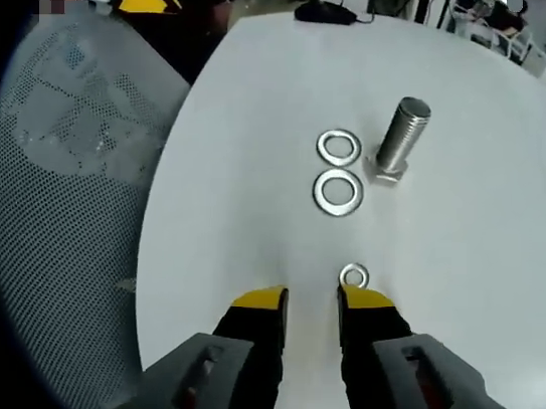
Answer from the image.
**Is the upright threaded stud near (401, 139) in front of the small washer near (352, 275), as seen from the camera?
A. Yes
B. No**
A.

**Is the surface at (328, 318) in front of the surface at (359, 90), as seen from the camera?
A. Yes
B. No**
A.

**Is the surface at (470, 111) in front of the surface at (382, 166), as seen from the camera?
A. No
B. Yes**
A.

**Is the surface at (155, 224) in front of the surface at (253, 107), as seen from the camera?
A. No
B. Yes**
B.

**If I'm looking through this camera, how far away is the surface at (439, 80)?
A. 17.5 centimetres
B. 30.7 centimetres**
A.

